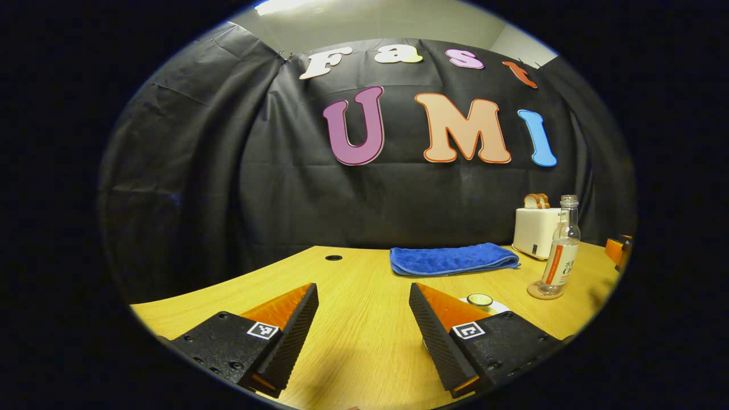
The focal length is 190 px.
The 3D distance between pixel [484, 152] and the folded blue towel at [453, 259] comes to 0.434 m.
The photo places pixel [368, 236] at a depth of 0.663 m.
The depth of the wooden table at [364, 285] is 0.356 m.
Taking depth into account, the wooden table at [364, 285] and pixel [435, 218] are 0.372 m apart.
Ranking the folded blue towel at [453, 259] and pixel [435, 218] by depth, the farther comes out as pixel [435, 218].
The camera sees pixel [484, 152] at a depth of 0.512 m.
By my estimate, pixel [449, 255] is 0.452 m from the camera.
For pixel [450, 316] versus pixel [310, 113], closer to the camera is pixel [450, 316].
